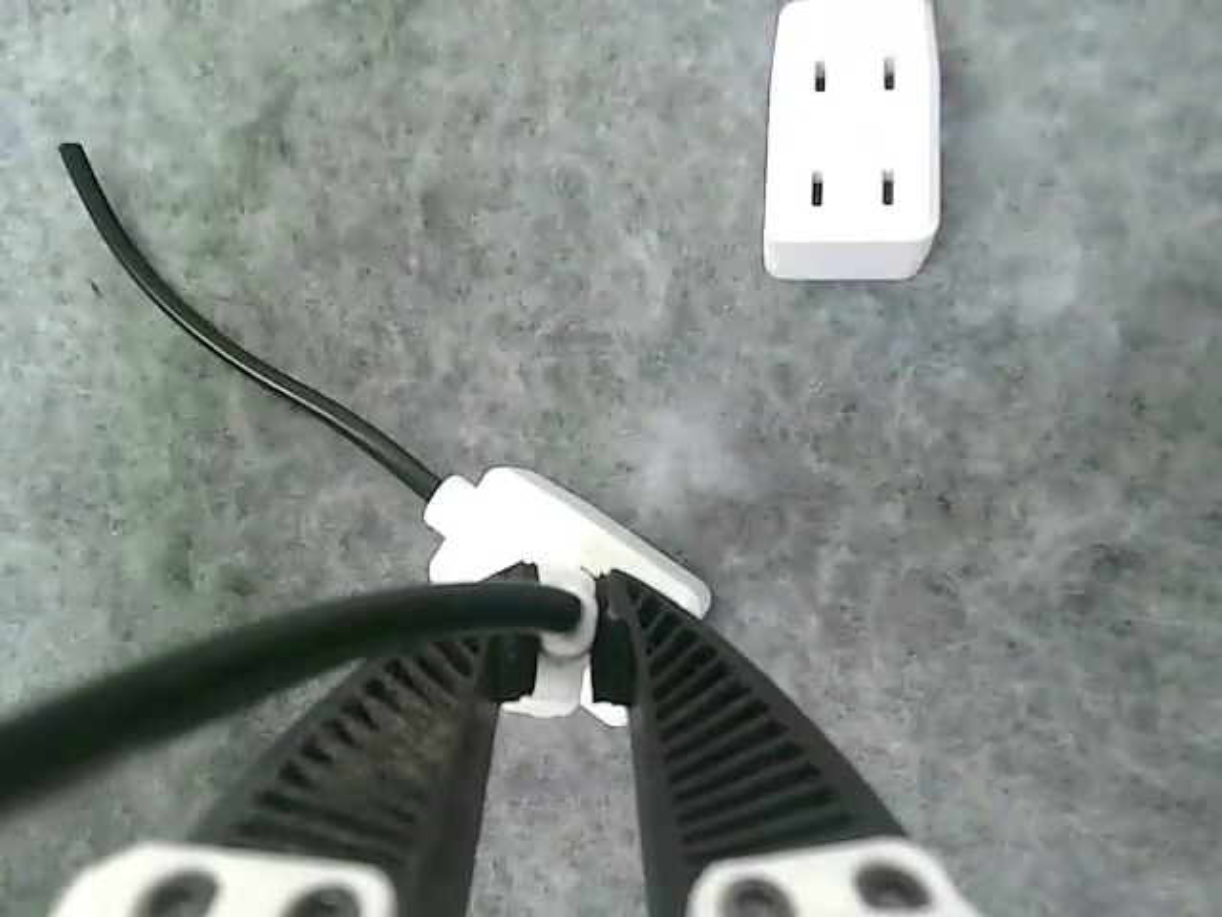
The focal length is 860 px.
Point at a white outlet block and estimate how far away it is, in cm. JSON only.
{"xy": [854, 134], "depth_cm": 15.1}
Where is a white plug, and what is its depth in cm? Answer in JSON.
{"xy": [556, 669], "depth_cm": 12.8}
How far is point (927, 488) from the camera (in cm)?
16.4
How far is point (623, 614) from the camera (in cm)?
12.3
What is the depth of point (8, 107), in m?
0.213
